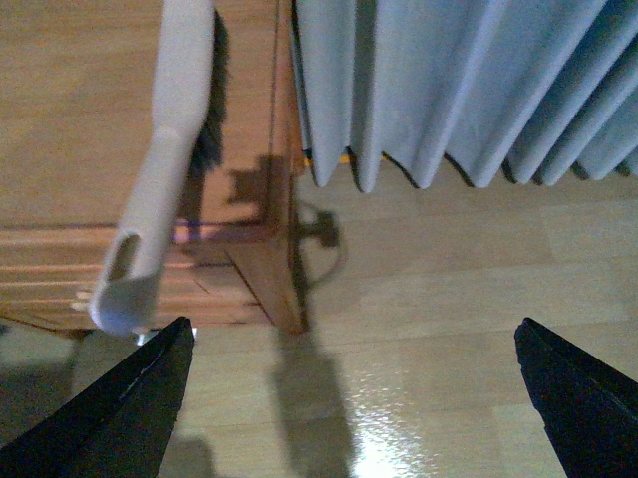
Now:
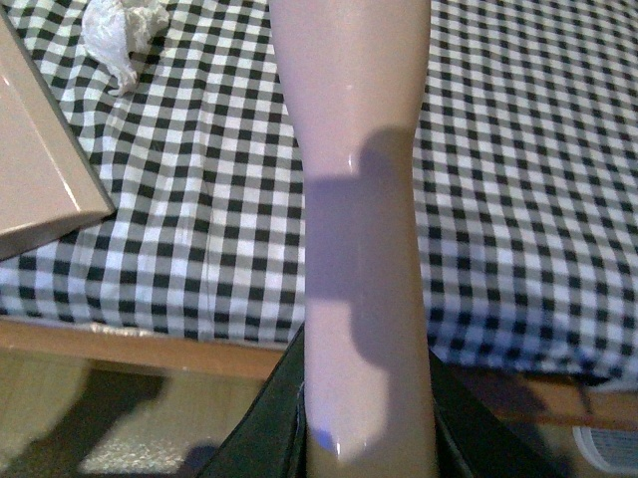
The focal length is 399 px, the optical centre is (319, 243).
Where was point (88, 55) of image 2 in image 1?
out of view
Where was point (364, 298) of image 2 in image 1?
moved
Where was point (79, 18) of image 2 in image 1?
out of view
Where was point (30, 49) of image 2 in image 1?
out of view
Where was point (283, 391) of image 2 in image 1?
on the gripper
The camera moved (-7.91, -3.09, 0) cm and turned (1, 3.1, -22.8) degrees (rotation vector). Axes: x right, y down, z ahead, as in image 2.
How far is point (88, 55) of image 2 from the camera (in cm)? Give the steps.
In image 1: out of view, so can't triangulate
Depth ≈ 29.9 cm
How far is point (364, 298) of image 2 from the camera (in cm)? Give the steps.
In image 1: it moved, so can't triangulate
Depth ≈ 7.4 cm
